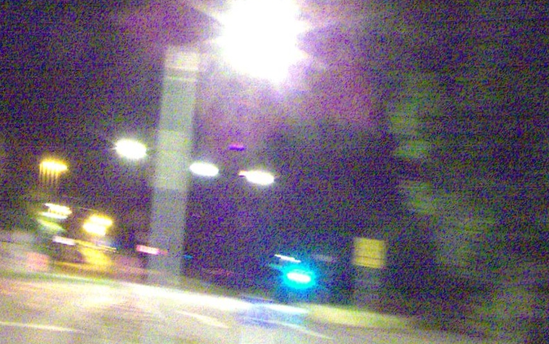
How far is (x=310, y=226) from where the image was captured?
62.5 meters

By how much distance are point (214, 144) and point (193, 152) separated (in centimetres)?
272

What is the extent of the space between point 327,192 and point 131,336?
52.8 metres

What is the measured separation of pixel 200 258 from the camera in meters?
76.6

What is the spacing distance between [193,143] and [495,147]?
212 feet

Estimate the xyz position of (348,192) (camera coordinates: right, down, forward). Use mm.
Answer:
(6861, 2005, 65635)

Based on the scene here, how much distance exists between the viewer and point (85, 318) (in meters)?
15.2

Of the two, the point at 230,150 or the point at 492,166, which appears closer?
the point at 492,166

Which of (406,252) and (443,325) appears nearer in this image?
(443,325)

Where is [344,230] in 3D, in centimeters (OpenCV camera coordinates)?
(628, 517, 6307)

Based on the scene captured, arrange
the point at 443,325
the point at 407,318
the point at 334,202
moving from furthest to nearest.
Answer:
the point at 334,202, the point at 407,318, the point at 443,325

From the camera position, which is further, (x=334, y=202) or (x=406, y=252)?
(x=334, y=202)

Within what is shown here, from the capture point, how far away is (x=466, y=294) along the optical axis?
28.7m

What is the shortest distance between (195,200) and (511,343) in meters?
49.3

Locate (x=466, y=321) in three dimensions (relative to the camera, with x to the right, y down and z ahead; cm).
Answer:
(690, 521, 2496)

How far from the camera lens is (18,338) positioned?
1062 centimetres

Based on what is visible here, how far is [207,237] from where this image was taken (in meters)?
63.8

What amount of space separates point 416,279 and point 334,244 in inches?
1267

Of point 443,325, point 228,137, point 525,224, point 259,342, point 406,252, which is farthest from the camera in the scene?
point 228,137

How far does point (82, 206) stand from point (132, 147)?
476cm

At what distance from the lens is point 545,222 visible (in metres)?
14.9

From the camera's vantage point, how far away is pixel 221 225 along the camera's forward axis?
2485 inches

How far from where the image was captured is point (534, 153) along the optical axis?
16817 mm
